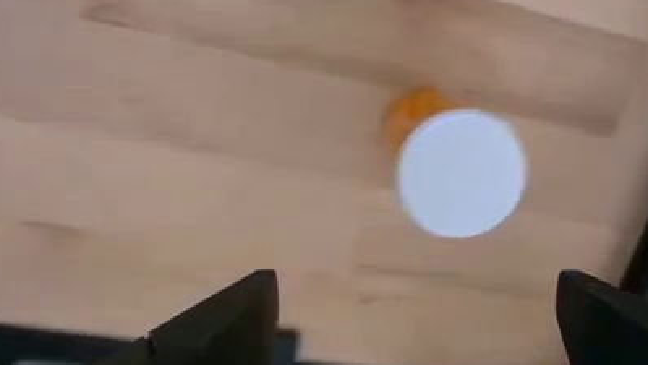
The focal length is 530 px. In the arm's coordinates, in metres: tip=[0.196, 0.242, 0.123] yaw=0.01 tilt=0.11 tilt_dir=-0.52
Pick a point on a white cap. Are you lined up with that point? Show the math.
White cap: at (462, 174)
Going straight down, the gripper lands at: (368, 117)
Gap right in the image ≈ 0.027 m
Gap up in the image ≈ -0.003 m
Image right, in the arm's axes = (cos(yaw), sin(yaw)) = (cos(0.01), sin(0.01)) = (1.000, 0.010)
Image up, in the arm's axes = (-sin(yaw), cos(yaw)) = (-0.010, 1.000)
Move = gap right * image right + gap up * image up = 0.027 * (1.000, 0.010) + (-0.003) * (-0.010, 1.000) = (0.027, -0.003) m
Target = tip + move = (0.196, 0.242) + (0.027, -0.003) = (0.223, 0.239) m
Length of the move = sqrt(0.027^2 + (-0.003)^2) = 0.027 m
Lined up (within 0.02 m)? 0.027 >= 0.02, so no
